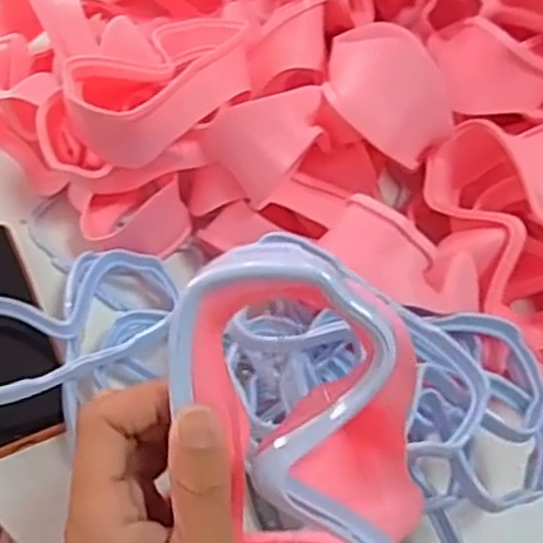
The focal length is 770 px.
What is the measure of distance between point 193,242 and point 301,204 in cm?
8.9

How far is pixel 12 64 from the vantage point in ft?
1.905

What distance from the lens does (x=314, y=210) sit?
0.521 metres

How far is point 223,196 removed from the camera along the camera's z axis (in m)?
0.523

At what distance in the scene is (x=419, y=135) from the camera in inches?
19.35

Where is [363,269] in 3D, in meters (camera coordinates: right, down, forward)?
(0.051, -0.001, 0.443)

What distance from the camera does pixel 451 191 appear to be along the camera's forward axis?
535 mm

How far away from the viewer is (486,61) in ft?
1.748

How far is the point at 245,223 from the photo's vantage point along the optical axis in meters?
0.515

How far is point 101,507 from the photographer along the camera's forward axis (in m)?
0.254

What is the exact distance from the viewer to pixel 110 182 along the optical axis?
546 millimetres

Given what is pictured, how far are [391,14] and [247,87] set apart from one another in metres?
0.194

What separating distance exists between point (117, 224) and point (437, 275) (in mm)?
223

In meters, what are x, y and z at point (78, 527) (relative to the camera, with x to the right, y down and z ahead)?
(-0.064, 0.084, 0.255)

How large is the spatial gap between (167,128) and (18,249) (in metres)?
0.145

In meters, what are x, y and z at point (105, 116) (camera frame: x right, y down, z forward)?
(-0.103, -0.096, 0.468)

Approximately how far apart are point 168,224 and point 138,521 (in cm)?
31.5

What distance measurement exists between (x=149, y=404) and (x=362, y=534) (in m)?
0.085
